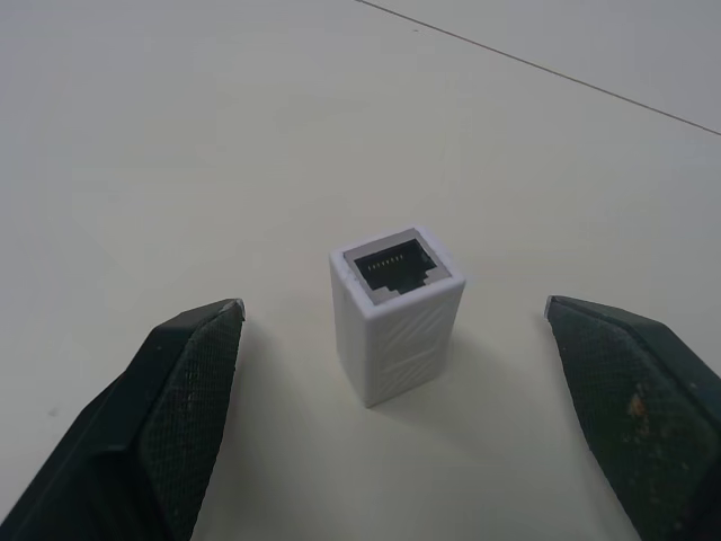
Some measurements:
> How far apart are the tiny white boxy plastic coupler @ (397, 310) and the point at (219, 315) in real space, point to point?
around 0.035 meters
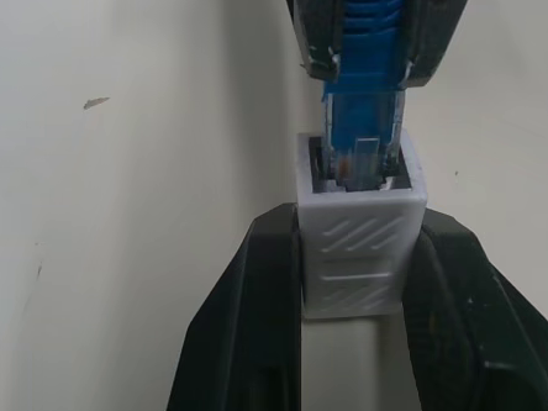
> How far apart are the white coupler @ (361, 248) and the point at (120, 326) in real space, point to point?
around 0.051 meters
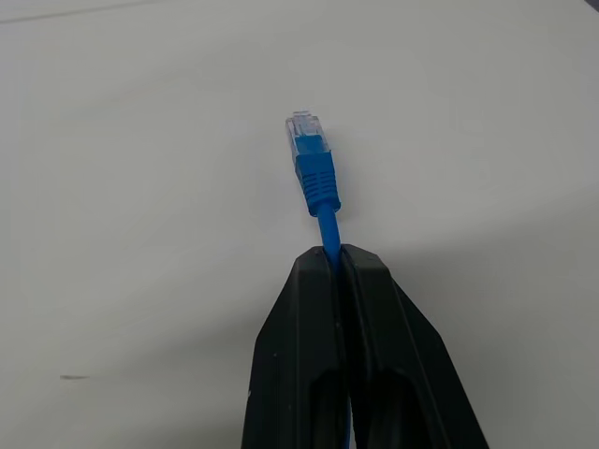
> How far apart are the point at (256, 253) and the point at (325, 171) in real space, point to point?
around 0.036 meters
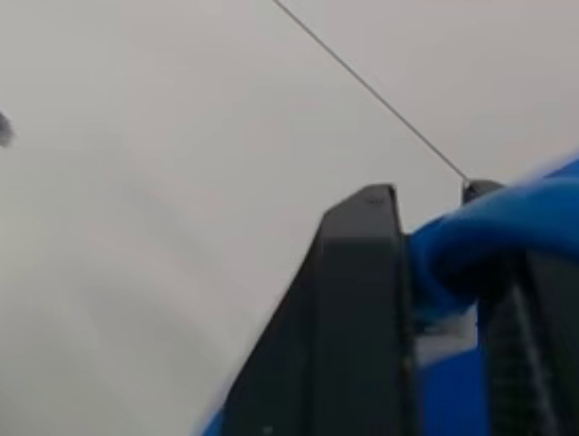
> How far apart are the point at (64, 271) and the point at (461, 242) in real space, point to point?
around 0.253 meters
